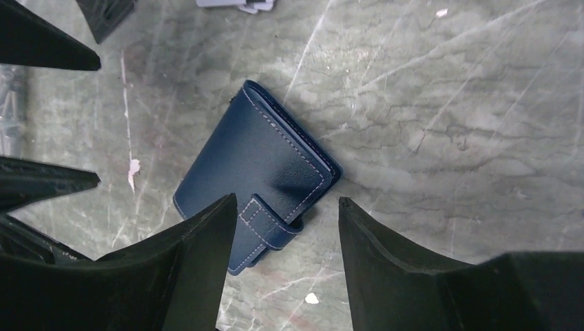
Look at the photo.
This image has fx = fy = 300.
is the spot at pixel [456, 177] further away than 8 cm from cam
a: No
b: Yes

b

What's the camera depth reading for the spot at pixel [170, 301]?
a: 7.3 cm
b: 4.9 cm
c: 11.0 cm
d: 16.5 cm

a

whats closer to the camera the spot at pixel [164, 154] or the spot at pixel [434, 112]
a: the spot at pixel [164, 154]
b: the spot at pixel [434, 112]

b

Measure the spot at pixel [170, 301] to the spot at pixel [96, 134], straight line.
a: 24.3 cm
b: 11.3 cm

a

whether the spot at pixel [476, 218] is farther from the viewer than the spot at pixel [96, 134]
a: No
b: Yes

a

